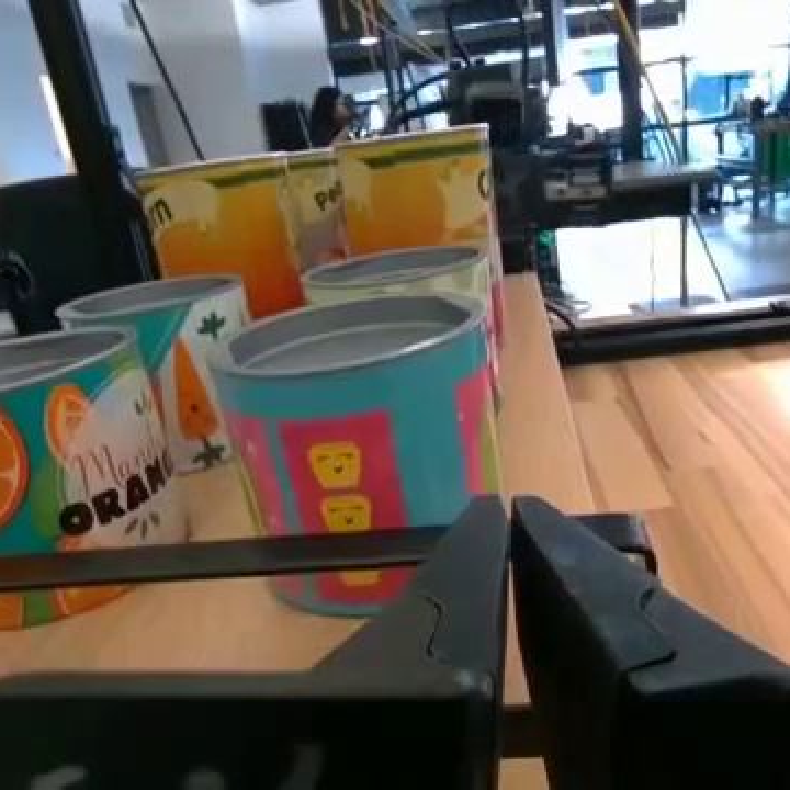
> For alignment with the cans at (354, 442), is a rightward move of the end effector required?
No
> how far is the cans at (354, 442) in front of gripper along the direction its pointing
That'd be 1.8 inches.
